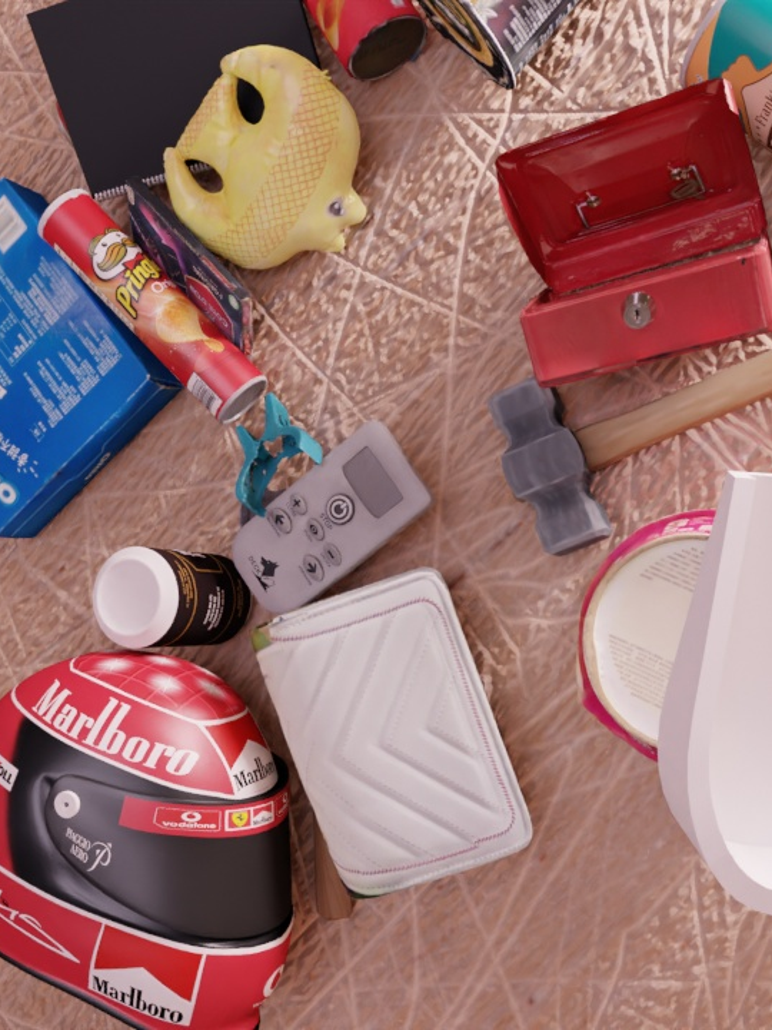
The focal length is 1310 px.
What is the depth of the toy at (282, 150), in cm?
98.7
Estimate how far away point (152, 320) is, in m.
0.999
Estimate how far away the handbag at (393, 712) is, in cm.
89.4
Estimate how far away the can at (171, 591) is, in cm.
97.4
